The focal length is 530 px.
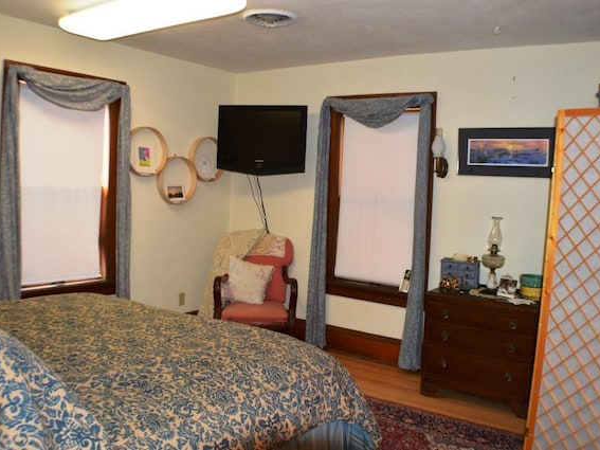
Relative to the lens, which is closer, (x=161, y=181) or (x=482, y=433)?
(x=482, y=433)

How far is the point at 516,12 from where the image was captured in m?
3.06

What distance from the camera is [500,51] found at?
395cm

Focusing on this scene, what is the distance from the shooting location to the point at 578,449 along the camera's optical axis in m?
2.80

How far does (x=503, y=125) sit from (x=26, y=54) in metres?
3.45

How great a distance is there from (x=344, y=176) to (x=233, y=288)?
139cm

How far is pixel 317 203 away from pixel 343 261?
0.57 m

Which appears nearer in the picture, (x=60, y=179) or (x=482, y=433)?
(x=482, y=433)

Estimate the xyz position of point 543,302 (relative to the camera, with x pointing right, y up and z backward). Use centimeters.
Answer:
(128, -41, -282)

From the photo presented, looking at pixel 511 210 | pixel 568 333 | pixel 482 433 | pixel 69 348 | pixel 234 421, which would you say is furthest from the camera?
pixel 511 210

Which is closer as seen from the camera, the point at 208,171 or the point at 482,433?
the point at 482,433

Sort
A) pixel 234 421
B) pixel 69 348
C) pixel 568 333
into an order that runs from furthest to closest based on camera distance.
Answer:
pixel 568 333, pixel 69 348, pixel 234 421

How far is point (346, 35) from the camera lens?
3.74m

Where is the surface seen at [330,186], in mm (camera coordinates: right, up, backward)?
(274, 340, -4775)

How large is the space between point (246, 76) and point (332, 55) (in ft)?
4.00

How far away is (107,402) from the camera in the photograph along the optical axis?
5.82ft

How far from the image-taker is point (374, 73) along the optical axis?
450cm

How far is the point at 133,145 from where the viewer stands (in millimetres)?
4446

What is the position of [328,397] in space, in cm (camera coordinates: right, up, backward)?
(12, -75, -234)

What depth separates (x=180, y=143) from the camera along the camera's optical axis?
4850 millimetres

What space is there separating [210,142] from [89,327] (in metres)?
2.86

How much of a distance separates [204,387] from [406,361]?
258cm

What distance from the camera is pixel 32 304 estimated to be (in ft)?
9.47
